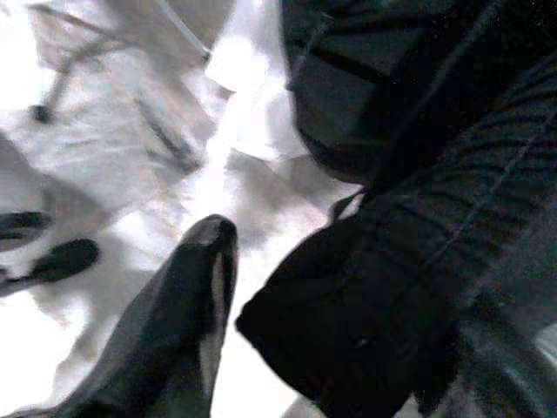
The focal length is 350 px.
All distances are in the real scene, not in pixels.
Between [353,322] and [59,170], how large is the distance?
2.797 feet

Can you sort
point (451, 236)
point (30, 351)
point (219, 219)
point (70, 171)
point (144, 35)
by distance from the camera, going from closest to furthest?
point (451, 236)
point (219, 219)
point (30, 351)
point (70, 171)
point (144, 35)

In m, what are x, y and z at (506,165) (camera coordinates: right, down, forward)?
(0.047, -0.008, 0.072)

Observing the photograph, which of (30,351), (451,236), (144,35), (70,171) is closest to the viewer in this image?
(451,236)

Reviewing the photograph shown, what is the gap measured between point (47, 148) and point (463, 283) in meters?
0.904

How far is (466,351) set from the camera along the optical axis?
6.3cm

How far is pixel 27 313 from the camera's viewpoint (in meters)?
0.636

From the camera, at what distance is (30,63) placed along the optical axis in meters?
0.850

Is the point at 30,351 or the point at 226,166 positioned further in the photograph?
the point at 226,166

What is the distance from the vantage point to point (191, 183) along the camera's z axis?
84.7cm

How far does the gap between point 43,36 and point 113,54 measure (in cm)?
16.5

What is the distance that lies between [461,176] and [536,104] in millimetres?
22

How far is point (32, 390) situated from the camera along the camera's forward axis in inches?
23.38

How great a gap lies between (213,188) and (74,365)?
0.449m

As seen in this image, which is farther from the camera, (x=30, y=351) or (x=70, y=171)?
(x=70, y=171)

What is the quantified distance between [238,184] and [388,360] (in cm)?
83.2

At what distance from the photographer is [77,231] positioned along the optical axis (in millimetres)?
720

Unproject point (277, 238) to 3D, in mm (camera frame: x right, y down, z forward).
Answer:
(-4, 79, 858)

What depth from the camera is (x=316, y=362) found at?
0.075 metres

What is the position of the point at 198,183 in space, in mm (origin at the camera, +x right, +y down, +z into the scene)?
(-192, -53, 853)

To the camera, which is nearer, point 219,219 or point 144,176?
point 219,219

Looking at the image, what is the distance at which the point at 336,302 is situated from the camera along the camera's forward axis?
74mm

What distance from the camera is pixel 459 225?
0.227 feet
